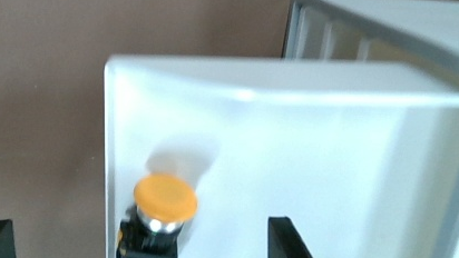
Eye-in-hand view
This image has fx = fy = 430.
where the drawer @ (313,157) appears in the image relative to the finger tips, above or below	Above.
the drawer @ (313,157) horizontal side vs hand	Right.
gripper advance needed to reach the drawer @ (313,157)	77 millimetres.
